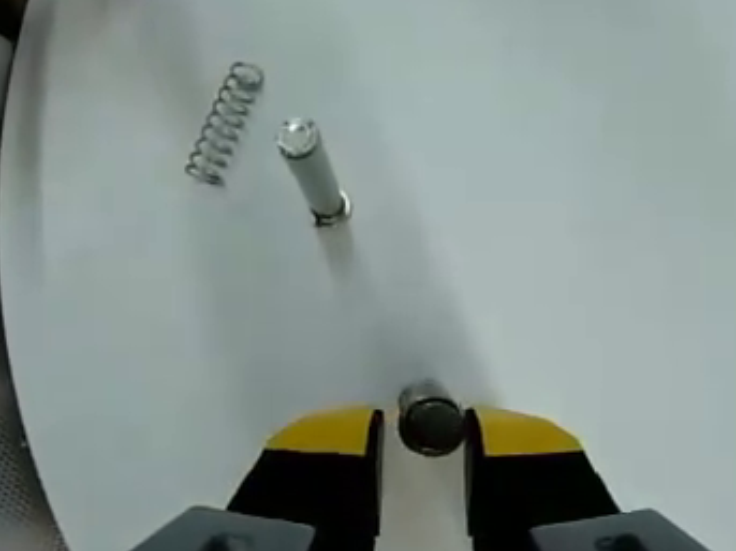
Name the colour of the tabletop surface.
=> The tabletop surface is white.
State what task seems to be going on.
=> Picking up or placing small parts
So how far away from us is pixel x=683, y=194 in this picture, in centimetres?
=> Around 16.4 cm
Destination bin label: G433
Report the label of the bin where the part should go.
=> The part should go in bin G433.
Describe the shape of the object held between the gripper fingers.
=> A small cylinder
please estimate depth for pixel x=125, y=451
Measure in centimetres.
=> Around 15.5 cm
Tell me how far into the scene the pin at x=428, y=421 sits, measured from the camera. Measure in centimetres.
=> Around 12.3 cm
